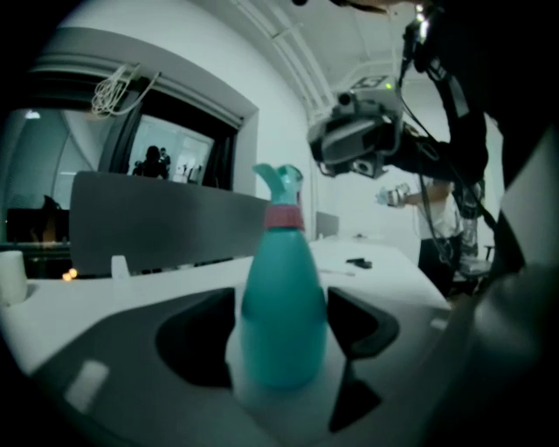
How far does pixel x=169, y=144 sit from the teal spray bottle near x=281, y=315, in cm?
130.1
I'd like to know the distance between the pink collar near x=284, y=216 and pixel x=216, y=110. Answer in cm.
111.9
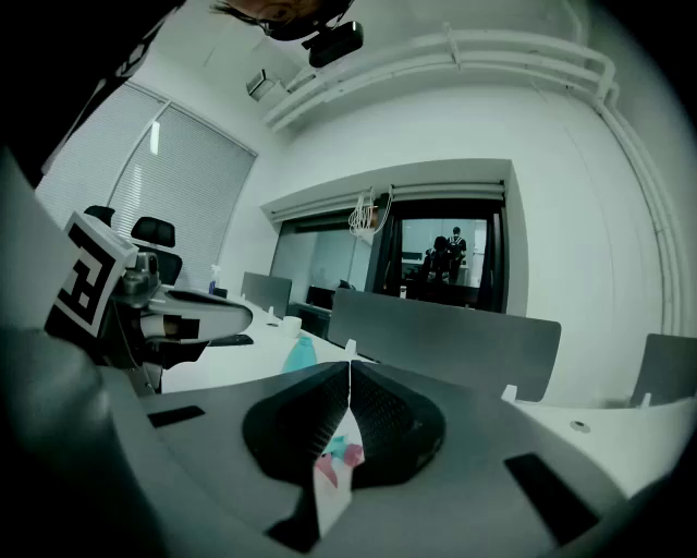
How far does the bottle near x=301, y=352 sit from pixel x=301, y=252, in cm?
186.1
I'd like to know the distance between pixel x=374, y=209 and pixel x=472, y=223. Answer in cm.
74.0
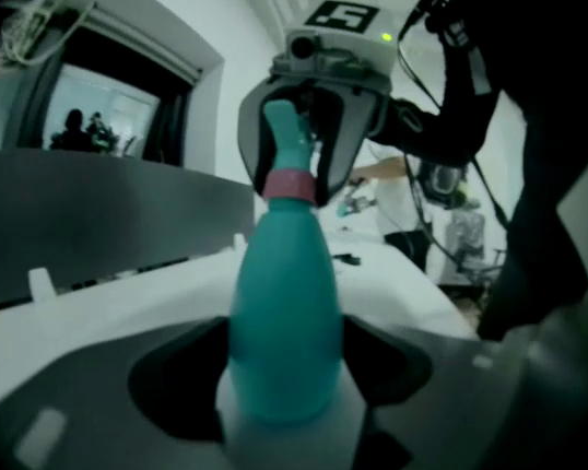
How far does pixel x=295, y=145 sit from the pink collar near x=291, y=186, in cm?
2.4
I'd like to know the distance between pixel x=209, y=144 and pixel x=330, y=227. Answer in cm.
138.8
